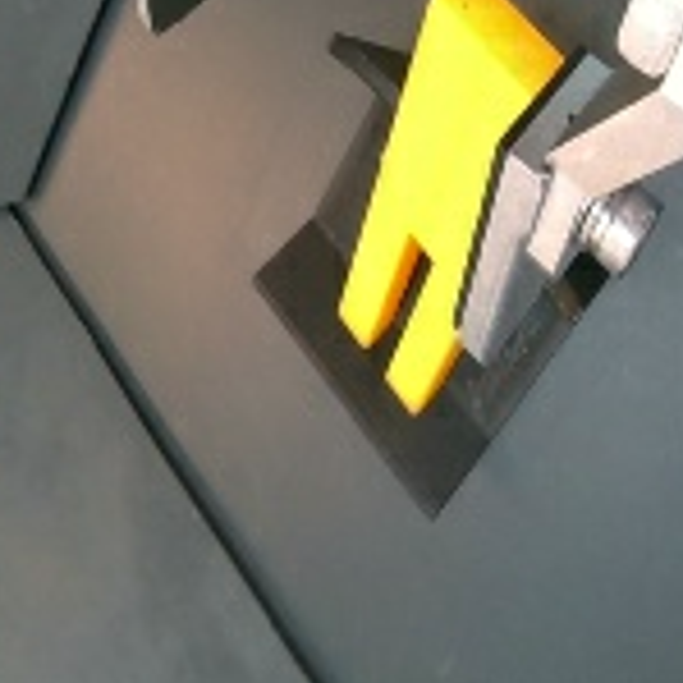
Distance between the spot at pixel [456, 148] and the spot at pixel [327, 318] please
Measure in centimeters. Answer in a sentence.
My estimate is 12.2 cm.
Check if the spot at pixel [396, 231] is closer to camera than the spot at pixel [401, 414].
yes
Tell me the distance between the spot at pixel [153, 501] and the spot at pixel [556, 621]. Measure in centimeters. Tell me briefly.
Roughly 22.3 cm.
Which lies at the greater depth: the spot at pixel [556, 621] or the spot at pixel [153, 501]? Tell me briefly.
The spot at pixel [153, 501], by depth.
How far is the spot at pixel [396, 231] from the spot at pixel [130, 323] in centimeters? Tell me briefly.
About 21.7 cm.
Depth of the spot at pixel [130, 323] from the viewer in centimeters? Answer in a sentence.
I'd estimate 43.7 cm.
